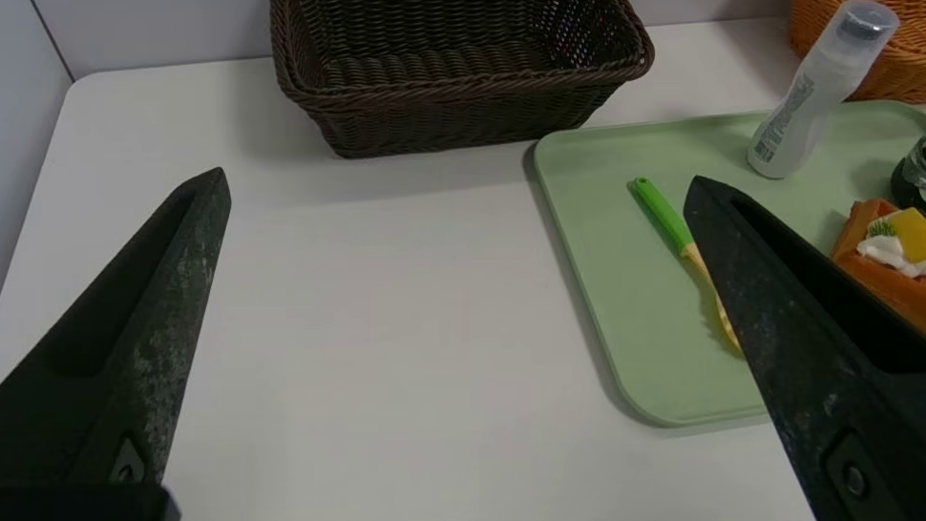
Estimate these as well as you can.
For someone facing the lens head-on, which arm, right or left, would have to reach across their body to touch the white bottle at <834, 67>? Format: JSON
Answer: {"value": "right"}
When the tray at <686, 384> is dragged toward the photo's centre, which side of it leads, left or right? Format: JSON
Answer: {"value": "left"}
